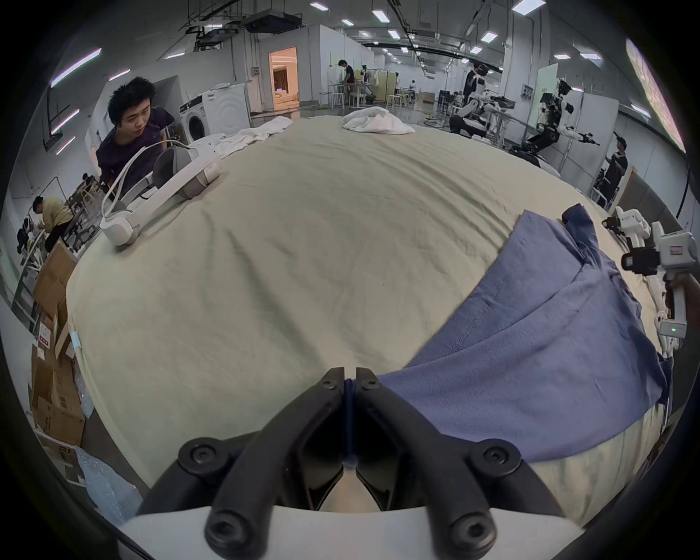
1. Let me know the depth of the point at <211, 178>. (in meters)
approx. 0.313 meters
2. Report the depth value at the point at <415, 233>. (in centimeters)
approx. 21.6 centimeters
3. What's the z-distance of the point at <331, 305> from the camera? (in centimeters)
approx. 16.0 centimeters
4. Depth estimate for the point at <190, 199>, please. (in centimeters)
approx. 28.8 centimeters
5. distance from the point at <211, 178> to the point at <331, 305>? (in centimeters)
approx. 37.3 centimeters
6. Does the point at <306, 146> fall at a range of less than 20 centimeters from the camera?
no
